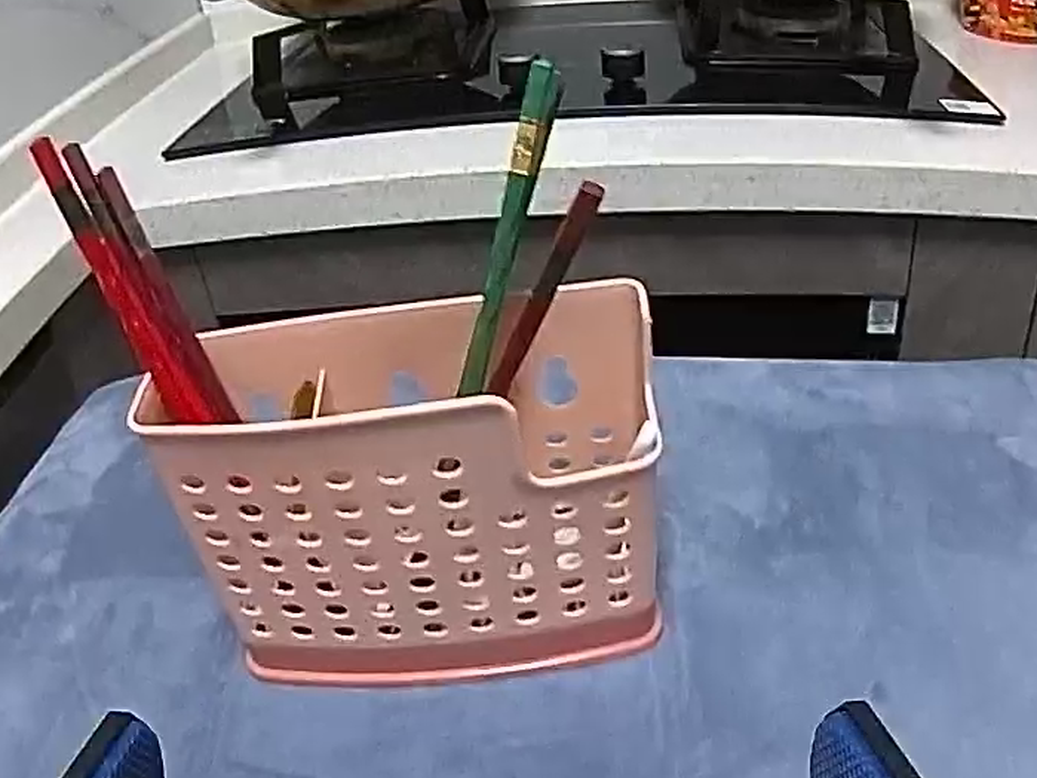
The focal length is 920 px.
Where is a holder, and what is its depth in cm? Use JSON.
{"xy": [401, 521], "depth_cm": 32.9}
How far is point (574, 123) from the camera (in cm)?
71.8
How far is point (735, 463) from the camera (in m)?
0.467
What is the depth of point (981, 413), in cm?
47.1
